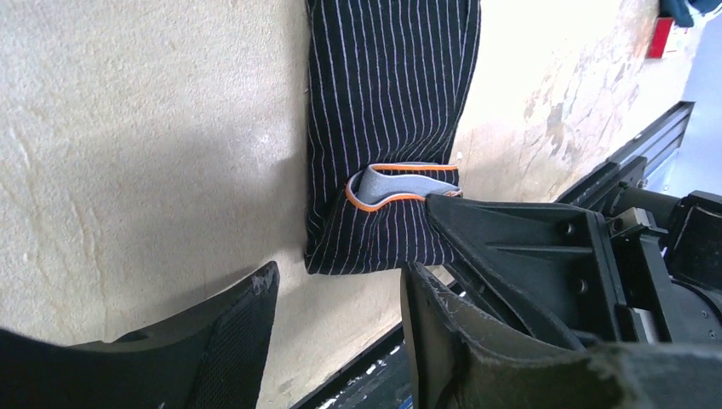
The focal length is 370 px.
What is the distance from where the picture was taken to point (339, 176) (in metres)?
0.158

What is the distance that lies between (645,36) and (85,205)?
0.475 meters

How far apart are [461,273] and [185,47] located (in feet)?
0.496

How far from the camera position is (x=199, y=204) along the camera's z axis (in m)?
0.131

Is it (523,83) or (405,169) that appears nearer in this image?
(405,169)

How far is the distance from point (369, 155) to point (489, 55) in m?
0.109

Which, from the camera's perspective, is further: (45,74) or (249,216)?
(249,216)

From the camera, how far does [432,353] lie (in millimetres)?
101

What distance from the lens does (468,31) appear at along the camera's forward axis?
17.9 cm

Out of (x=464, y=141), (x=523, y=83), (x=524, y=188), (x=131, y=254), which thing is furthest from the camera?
(x=524, y=188)

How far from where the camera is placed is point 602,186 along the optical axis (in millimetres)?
408

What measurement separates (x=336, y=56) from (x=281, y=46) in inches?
0.85

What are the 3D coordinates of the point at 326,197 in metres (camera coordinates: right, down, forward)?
(-0.017, -0.005, 0.160)

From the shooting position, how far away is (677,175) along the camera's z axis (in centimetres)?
61.5

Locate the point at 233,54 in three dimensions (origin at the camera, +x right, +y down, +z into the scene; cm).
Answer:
(-4.5, -5.1, 12.2)

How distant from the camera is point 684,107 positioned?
56.2 centimetres

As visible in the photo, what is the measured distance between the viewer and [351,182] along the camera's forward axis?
0.157 meters
